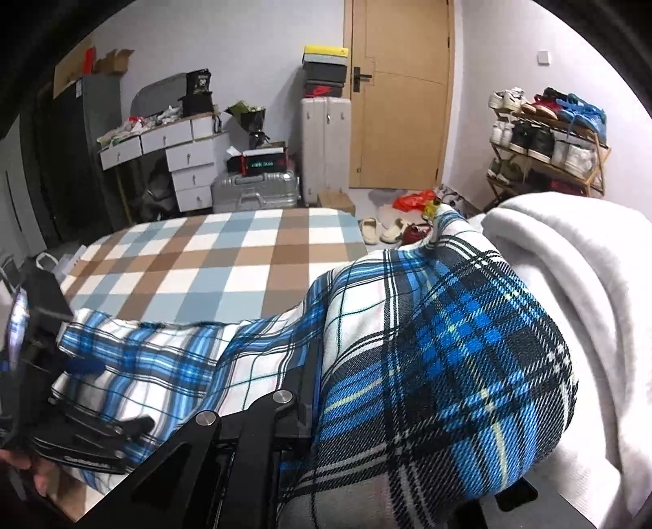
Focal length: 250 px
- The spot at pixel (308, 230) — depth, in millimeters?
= 464
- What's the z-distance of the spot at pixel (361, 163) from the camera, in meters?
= 1.743
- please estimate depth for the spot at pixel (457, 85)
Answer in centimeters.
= 134.1
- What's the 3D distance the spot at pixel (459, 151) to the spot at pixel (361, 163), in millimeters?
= 816
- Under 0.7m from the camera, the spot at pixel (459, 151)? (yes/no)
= no
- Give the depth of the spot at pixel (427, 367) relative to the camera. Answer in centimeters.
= 7.0
